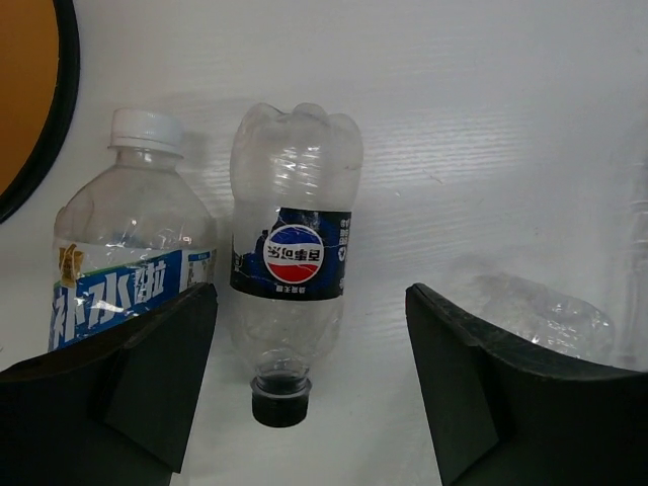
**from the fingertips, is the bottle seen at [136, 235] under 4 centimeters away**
nope

